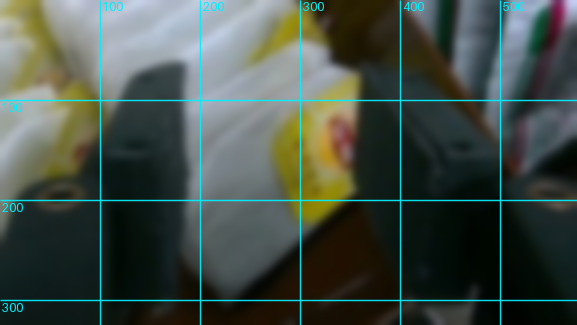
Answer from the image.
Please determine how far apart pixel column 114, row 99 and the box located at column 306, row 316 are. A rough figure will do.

60 mm.

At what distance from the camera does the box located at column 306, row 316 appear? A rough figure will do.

114 mm.

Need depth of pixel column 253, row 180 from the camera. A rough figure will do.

122 mm.

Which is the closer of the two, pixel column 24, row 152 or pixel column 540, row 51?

Pixel column 24, row 152.

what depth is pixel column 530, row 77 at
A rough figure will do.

133 mm.

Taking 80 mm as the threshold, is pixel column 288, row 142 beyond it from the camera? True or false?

True.

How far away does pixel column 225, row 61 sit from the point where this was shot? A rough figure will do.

119 mm.

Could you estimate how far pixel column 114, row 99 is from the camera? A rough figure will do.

112 mm.

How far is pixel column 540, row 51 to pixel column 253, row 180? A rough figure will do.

71 mm.

